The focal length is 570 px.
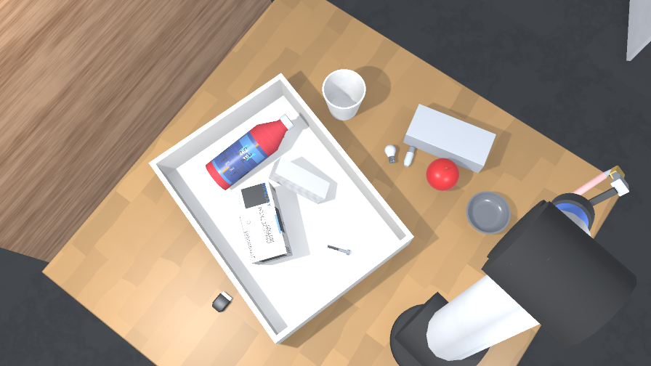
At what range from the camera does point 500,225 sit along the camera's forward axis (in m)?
1.070

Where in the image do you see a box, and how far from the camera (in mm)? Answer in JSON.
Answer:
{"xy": [449, 138], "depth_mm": 1081}

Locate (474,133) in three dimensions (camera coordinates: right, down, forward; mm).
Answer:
(282, -94, 1083)

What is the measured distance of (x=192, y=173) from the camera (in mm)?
1117

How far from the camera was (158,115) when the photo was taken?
1284 millimetres

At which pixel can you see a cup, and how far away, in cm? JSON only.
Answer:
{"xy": [344, 93], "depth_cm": 115.2}

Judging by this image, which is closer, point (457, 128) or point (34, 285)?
point (457, 128)

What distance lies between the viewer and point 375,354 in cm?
101.8

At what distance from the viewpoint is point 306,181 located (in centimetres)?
105.1

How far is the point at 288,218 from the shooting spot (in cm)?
108.8

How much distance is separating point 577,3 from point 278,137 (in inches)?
64.43

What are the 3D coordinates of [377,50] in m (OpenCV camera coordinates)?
(0.108, -0.276, 1.188)

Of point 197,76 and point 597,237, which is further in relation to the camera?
point 597,237

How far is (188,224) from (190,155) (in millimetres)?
136

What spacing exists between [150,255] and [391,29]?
1415 millimetres

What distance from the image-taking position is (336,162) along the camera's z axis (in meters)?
1.118

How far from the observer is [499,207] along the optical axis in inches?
42.62

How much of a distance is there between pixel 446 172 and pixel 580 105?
124.1 centimetres

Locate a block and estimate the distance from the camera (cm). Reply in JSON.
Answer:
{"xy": [298, 180], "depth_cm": 104.5}

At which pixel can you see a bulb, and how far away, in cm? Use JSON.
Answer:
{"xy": [390, 153], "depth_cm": 110.5}

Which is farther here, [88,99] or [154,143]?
[154,143]
